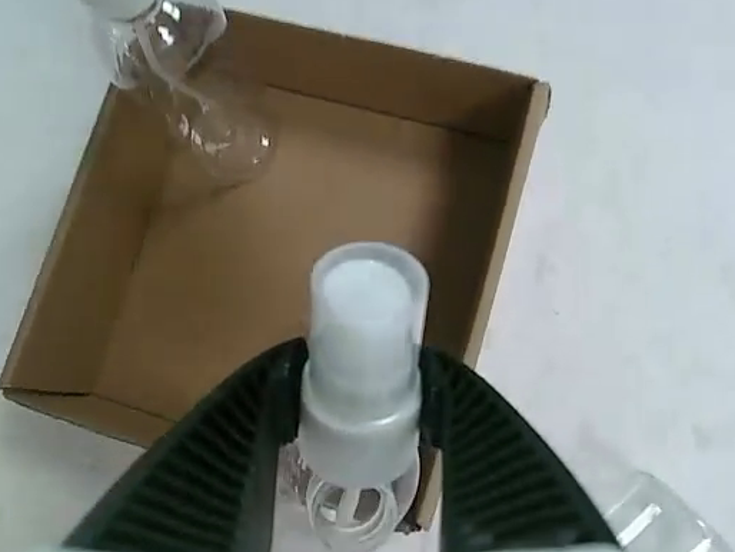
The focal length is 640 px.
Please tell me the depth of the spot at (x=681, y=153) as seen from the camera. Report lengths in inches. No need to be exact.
10
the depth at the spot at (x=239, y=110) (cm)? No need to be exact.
24
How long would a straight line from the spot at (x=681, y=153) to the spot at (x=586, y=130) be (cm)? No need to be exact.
4
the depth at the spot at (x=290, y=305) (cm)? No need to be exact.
27
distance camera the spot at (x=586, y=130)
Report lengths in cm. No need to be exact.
27
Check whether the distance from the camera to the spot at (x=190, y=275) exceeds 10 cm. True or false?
true
